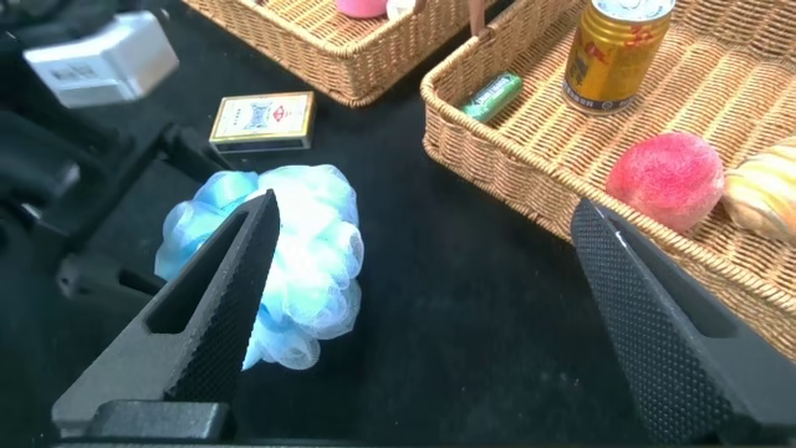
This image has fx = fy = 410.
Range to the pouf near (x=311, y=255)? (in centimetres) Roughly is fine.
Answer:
Maybe 24 cm.
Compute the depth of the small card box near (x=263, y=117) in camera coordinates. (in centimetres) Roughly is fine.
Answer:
That's 39 cm.
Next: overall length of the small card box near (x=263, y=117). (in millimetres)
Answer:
It measures roughly 100 mm.
